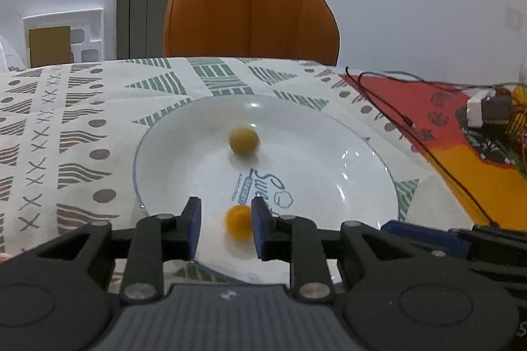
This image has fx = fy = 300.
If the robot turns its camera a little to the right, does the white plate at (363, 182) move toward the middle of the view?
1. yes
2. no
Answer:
1.
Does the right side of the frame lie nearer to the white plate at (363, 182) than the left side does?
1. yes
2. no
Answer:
1.
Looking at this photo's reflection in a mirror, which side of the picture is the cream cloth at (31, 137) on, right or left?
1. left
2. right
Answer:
2.
